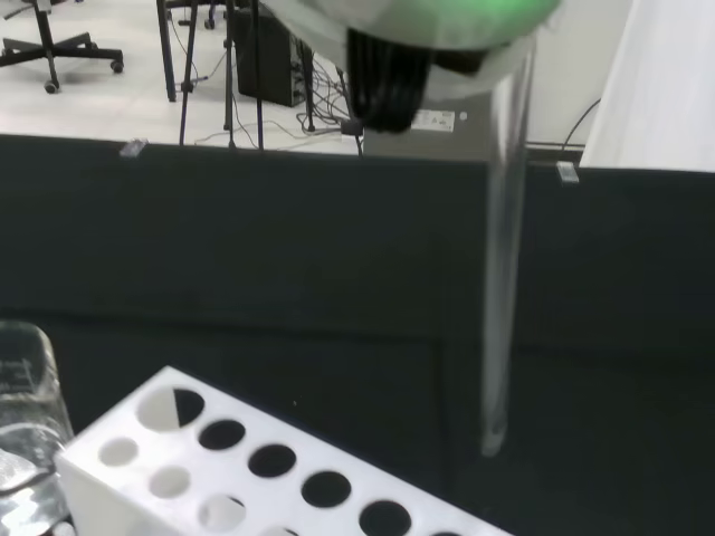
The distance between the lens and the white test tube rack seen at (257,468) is 307 mm.
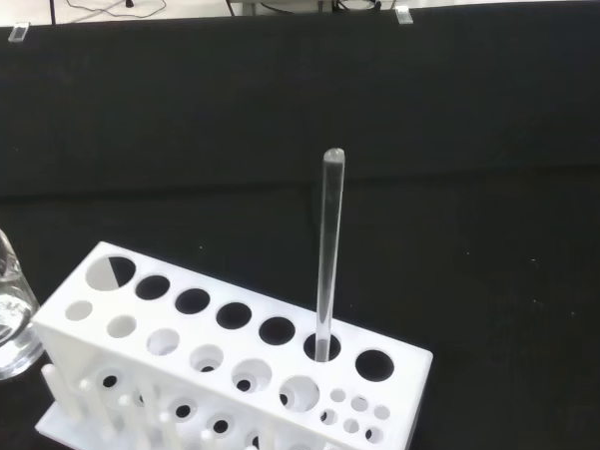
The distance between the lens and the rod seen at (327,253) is 264 mm.
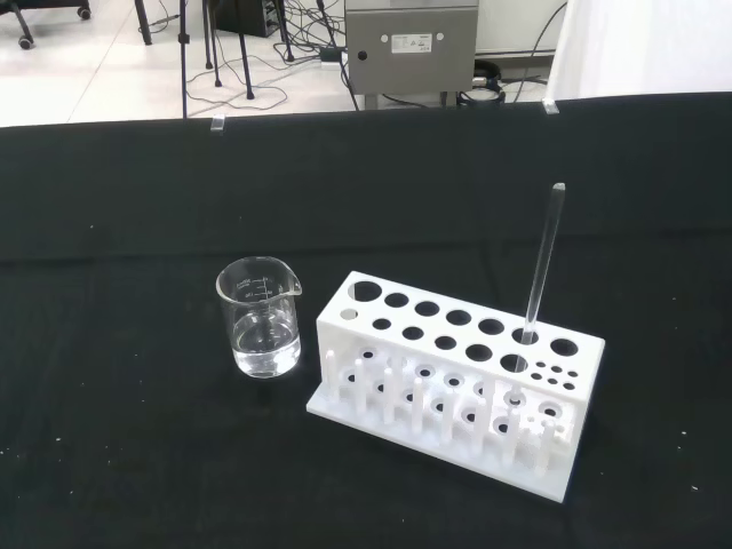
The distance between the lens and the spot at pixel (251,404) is 638 mm.
